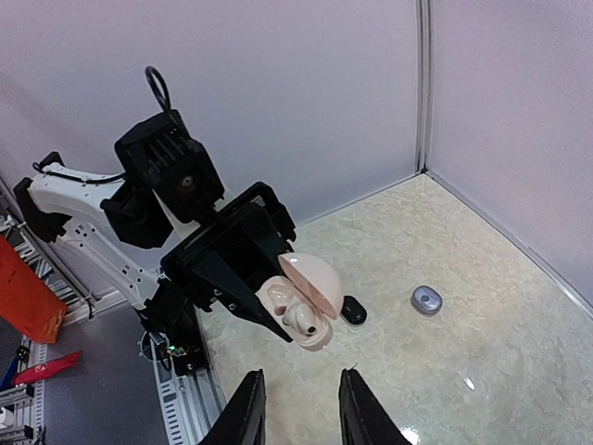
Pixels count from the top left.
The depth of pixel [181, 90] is 54.0 cm.
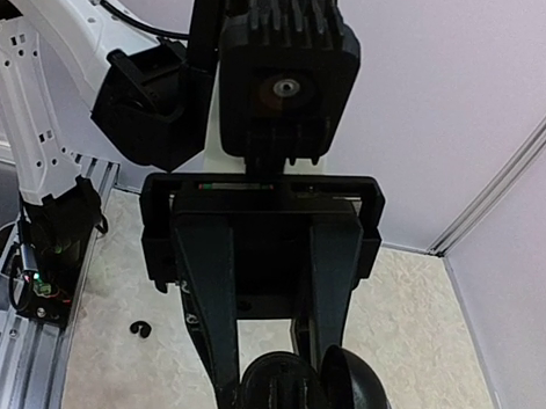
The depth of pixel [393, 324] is 65.1 cm.
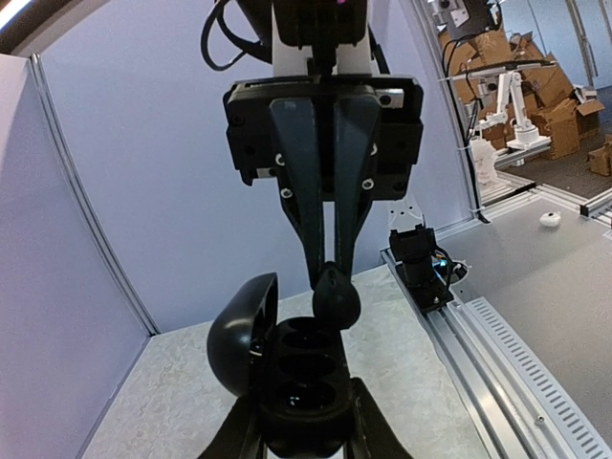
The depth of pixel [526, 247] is 59.8 cm.
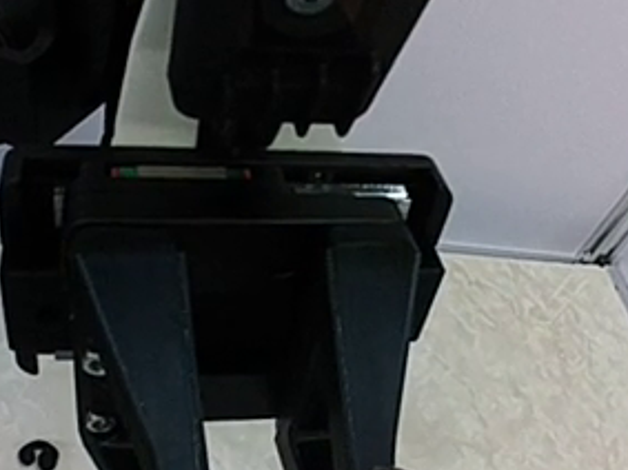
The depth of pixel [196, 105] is 12.4 cm.
